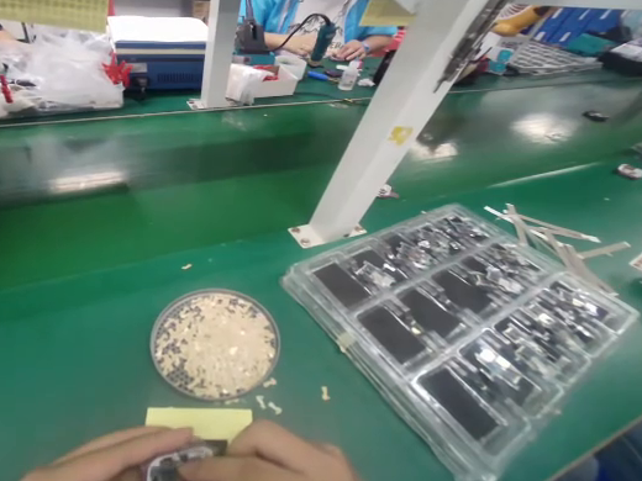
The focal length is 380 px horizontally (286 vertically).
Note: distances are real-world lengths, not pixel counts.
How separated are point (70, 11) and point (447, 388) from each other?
0.710 meters

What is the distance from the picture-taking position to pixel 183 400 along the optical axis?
0.360 metres

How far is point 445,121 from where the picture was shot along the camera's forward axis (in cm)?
135.3

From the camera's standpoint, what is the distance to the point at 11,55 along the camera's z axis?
0.518 m

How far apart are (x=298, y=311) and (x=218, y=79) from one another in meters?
0.540

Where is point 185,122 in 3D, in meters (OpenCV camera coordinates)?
(-0.279, -0.320, 0.726)

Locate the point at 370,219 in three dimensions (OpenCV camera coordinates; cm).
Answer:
(6.6, -4.2, 57.3)

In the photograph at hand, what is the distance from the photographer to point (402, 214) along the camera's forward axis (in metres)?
0.601

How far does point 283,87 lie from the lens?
77.8 cm

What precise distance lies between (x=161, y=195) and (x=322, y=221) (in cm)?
26.5

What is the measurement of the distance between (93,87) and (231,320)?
1.865ft

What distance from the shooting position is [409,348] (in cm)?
43.2

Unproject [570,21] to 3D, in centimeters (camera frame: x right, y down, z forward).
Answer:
(308.4, -354.7, 468.3)

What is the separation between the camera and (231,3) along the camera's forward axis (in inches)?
19.47

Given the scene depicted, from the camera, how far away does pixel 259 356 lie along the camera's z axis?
0.394 m

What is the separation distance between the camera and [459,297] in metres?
0.491
